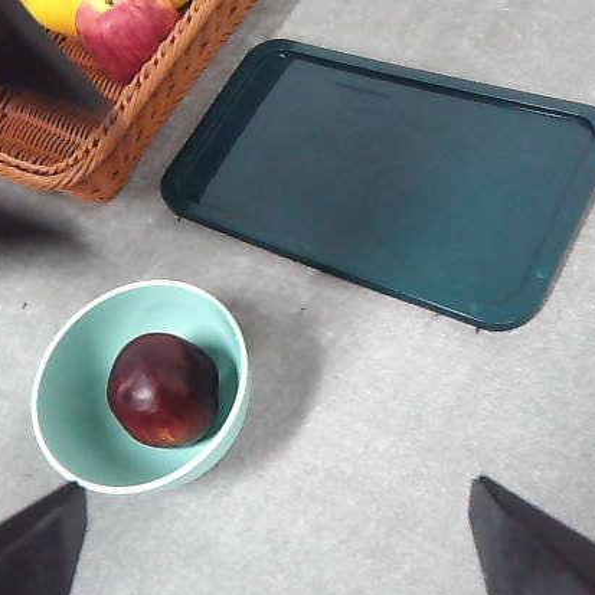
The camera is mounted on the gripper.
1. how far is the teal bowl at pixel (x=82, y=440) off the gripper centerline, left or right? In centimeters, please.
left 11 centimeters
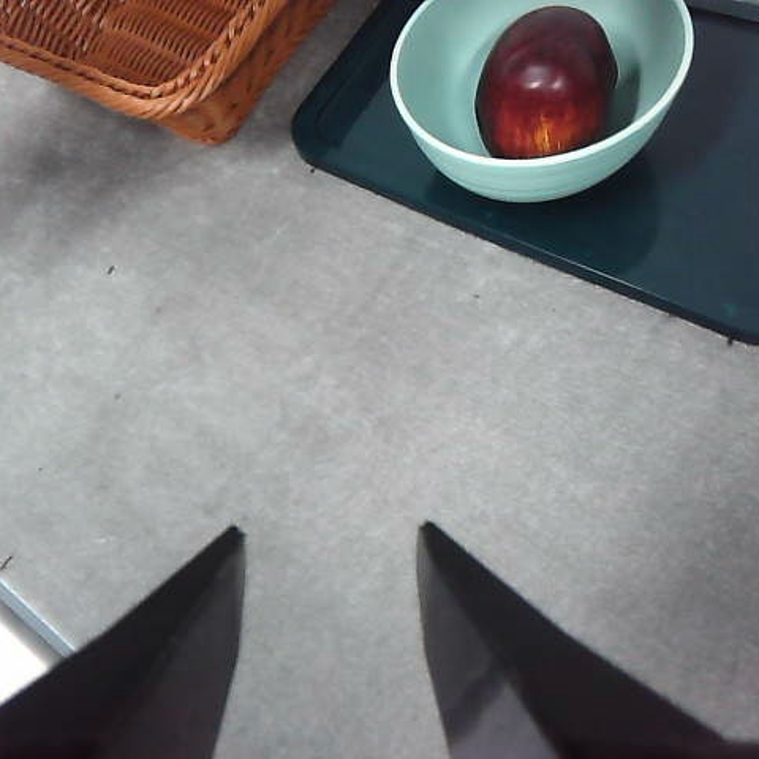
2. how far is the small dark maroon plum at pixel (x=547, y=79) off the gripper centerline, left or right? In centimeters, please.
right 9 centimeters
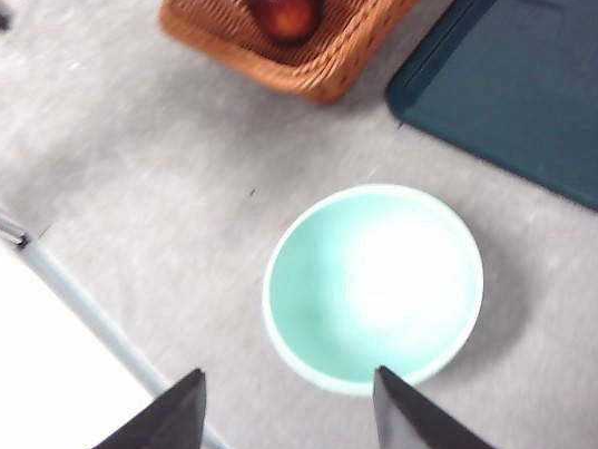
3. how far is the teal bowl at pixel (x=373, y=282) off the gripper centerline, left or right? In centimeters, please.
right 6 centimeters
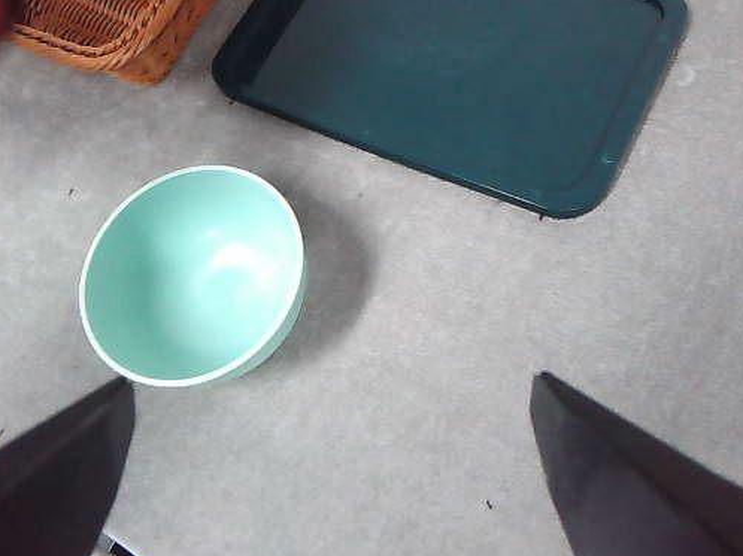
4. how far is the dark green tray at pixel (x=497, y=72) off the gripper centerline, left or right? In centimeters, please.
right 10 centimeters
